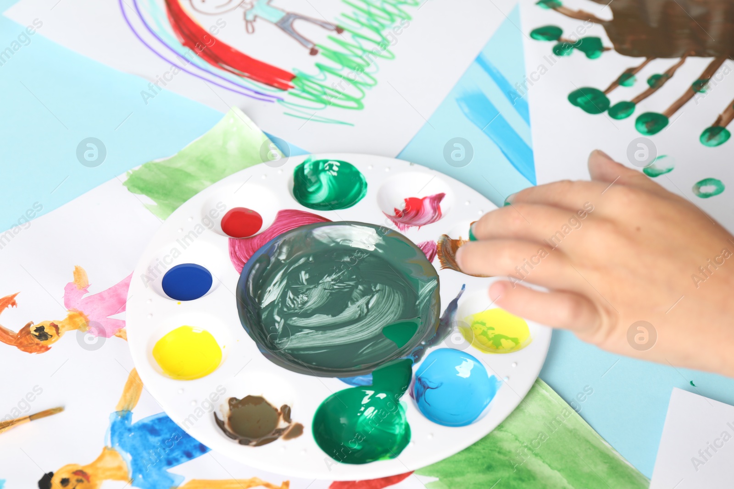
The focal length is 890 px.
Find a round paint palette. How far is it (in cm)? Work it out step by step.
Position in the image: (329, 321)
Opposite edges: (132, 289), (543, 353)
Size in the image = √((543 - 132)² + (353 - 289)²) = 416 px
Actual size ≈ 17.3 cm
Distance = focal length × actual size / size in the image = 890 × 17.3 / 416 = 37.0 cm
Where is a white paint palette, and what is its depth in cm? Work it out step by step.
Position in the image: (276, 380)
Opposite edges: (129, 306), (549, 338)
Size in the image = √((549 - 129)² + (338 - 306)²) = 421 px
Actual size ≈ 17.2 cm
Distance = focal length × actual size / size in the image = 890 × 17.2 / 421 = 36.4 cm
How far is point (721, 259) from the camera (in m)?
0.296
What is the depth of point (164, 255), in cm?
38.7
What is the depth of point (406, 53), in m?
0.499
